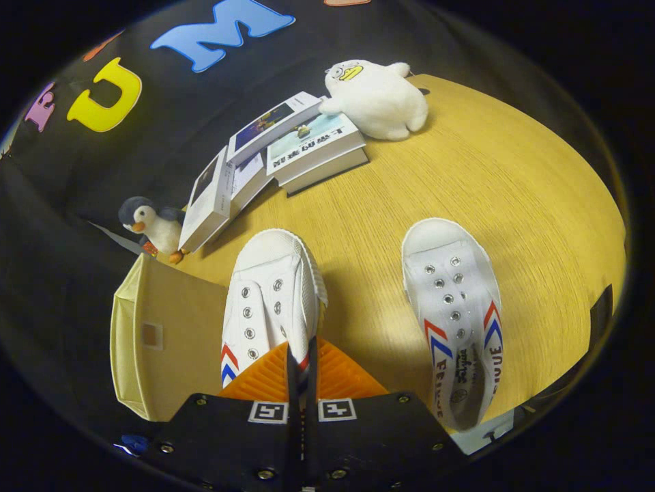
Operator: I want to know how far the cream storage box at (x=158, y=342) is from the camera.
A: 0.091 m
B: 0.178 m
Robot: B
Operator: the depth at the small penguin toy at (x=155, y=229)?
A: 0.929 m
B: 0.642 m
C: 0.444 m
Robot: C
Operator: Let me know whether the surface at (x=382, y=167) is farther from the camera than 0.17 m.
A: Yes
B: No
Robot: A
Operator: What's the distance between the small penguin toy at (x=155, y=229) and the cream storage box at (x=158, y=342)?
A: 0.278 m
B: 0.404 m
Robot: B
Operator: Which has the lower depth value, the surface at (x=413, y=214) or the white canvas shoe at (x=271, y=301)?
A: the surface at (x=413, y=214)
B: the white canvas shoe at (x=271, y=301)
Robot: B
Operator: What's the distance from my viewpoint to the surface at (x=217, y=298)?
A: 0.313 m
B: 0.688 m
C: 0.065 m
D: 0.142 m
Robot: A
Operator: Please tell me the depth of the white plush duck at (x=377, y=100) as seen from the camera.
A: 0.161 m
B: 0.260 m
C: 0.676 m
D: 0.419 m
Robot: B
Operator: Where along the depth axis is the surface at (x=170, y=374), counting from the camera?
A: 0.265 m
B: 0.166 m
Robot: B
